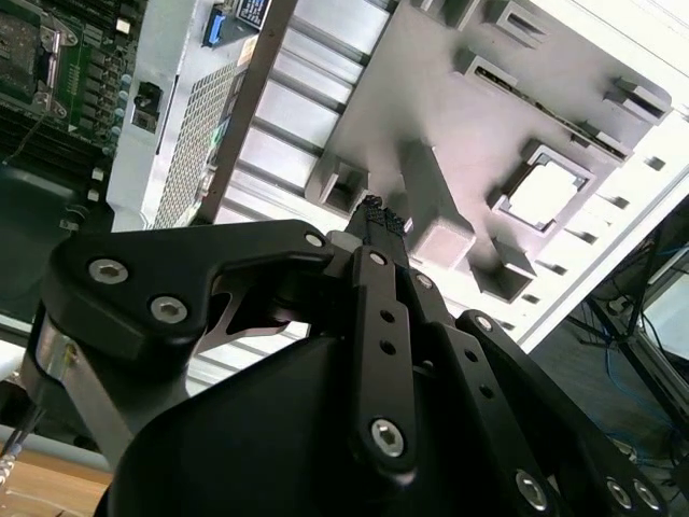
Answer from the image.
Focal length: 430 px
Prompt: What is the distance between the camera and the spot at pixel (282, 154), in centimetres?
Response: Roughly 35.6 centimetres.

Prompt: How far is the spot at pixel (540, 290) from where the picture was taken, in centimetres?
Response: The spot at pixel (540, 290) sits about 42.2 centimetres away.

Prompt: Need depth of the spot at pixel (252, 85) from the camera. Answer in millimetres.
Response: The depth is 312 millimetres.

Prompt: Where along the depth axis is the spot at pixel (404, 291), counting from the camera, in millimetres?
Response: Maybe 122 millimetres.

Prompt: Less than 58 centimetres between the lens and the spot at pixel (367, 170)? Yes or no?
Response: Yes.

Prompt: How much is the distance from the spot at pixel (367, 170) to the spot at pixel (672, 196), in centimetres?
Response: Straight line: 26.4 centimetres.

